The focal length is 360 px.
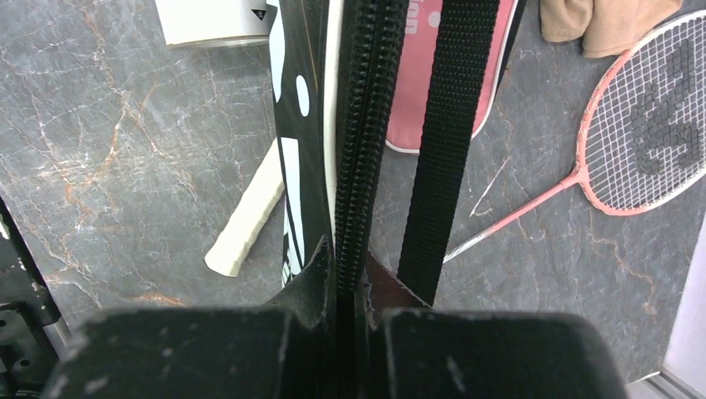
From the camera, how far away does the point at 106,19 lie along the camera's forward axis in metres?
0.233

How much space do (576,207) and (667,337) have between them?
319 millimetres

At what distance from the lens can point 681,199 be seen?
1.414ft

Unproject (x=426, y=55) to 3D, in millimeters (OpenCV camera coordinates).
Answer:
(55, -106, 262)

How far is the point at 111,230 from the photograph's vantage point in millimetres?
277

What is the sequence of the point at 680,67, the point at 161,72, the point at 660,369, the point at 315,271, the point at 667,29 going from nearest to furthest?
the point at 315,271 < the point at 161,72 < the point at 667,29 < the point at 680,67 < the point at 660,369

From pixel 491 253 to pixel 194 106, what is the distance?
1.038 ft

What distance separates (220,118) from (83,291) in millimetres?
179

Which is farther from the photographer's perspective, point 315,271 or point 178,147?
point 178,147

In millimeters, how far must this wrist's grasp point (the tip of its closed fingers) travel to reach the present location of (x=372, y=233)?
190

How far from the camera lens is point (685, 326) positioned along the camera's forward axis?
0.521 meters

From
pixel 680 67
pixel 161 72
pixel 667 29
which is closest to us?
pixel 161 72

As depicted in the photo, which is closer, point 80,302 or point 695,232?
point 80,302

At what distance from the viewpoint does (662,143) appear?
38.5 centimetres

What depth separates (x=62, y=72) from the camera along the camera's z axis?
23.6cm

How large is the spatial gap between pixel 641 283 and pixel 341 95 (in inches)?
21.70

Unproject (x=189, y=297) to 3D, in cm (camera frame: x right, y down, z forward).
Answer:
(-14.1, 8.4, 31.2)

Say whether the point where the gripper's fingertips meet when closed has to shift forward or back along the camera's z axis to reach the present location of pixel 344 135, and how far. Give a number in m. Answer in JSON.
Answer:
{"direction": "back", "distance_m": 0.061}

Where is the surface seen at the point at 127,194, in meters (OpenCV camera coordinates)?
(-0.170, -0.005, 0.272)

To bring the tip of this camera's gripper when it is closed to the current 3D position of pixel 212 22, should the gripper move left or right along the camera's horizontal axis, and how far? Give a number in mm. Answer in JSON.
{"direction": "left", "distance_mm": 75}

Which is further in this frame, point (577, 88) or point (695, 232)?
point (695, 232)

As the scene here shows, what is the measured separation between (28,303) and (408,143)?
12.69 inches

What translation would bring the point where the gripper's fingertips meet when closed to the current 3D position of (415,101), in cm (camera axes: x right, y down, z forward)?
(5.0, -9.2, 12.3)

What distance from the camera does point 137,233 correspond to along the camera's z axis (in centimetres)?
28.3

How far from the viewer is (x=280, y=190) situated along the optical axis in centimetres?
28.4

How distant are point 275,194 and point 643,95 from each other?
37.4cm

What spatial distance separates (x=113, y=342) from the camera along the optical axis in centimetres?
3.2
